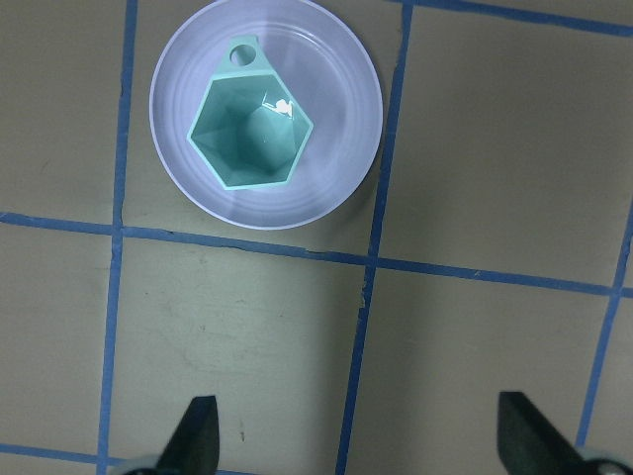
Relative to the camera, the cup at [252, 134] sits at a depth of 416 mm.
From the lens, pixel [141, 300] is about 443 mm away.
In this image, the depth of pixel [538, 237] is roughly 438 mm.
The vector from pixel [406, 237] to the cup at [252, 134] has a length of 172 mm.
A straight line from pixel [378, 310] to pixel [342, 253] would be 66 mm long.
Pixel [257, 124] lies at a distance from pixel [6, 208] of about 249 mm.
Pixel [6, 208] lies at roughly 428 mm from the camera.
